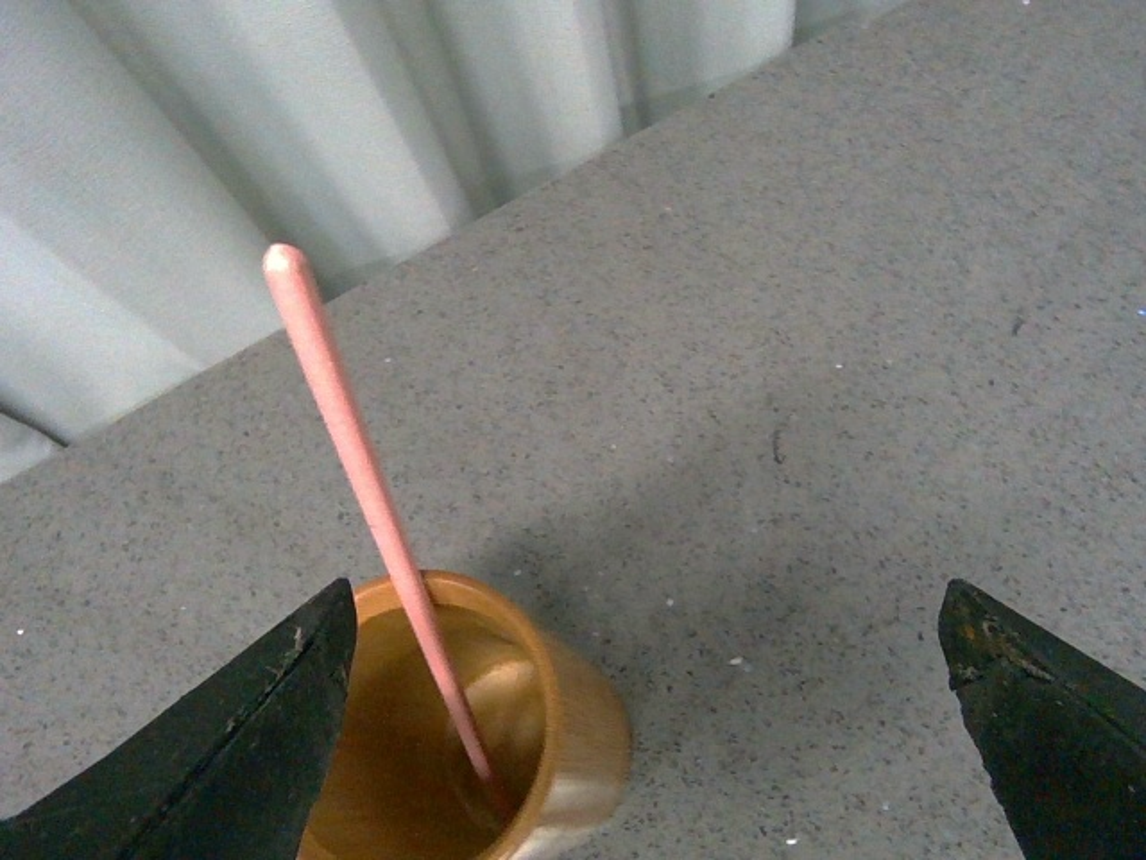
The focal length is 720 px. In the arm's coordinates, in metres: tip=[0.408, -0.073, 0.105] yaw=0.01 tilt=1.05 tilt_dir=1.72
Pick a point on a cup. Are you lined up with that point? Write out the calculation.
Cup: pixel (559, 703)
Spot straight below the gripper: (719, 751)
Error right in the picture ≈ -0.031 m
Error up in the picture ≈ -0.001 m
Picture right, in the arm's axes = (cos(yaw), sin(yaw)) = (cos(0.01), sin(0.01)) = (1.000, 0.010)
Picture up, in the arm's axes = (-sin(yaw), cos(yaw)) = (-0.010, 1.000)
Move = error right × picture right + error up × picture up = -0.031 × (1.000, 0.010) + (-0.001) × (-0.010, 1.000) = (-0.031, -0.001) m
New position = tip + move = (0.408, -0.073) + (-0.031, -0.001) = (0.377, -0.074) m
Length of the move = √((-0.031)² + (-0.001)²) = 0.031 m
Lined up (within 0.02 m)? 0.031 ≥ 0.02, so no
